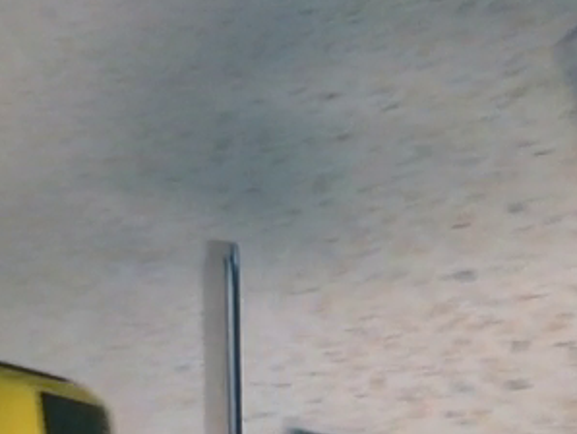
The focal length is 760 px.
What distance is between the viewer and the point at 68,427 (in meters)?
0.179

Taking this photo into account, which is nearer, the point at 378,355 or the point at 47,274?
the point at 378,355

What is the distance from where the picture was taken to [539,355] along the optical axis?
0.230m

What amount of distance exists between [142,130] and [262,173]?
0.094m

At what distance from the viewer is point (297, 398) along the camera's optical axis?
29.8 centimetres

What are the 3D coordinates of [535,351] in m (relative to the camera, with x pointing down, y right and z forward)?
(0.041, 0.074, 0.231)

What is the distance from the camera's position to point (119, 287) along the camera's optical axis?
39.5cm

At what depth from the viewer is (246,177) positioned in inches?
12.99

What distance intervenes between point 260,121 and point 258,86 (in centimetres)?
1.5

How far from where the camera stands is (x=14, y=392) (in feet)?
0.605

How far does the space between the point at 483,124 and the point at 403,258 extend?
0.168 feet

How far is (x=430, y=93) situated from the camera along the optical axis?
26.6 centimetres

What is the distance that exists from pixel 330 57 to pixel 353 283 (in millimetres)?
87

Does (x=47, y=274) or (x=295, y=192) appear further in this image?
(x=47, y=274)

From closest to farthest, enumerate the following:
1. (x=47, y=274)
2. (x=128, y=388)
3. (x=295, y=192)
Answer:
(x=295, y=192) < (x=128, y=388) < (x=47, y=274)

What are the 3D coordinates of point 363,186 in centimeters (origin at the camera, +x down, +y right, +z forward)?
(-1.0, 2.7, 28.4)

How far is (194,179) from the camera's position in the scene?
1.166ft

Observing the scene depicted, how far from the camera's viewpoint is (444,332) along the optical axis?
0.833ft

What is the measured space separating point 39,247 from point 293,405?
234mm

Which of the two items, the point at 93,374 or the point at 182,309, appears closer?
the point at 182,309

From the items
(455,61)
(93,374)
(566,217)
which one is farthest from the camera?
(93,374)

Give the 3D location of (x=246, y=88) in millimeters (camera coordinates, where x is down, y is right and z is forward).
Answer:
(-54, -18, 334)

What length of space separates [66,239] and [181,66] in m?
0.134
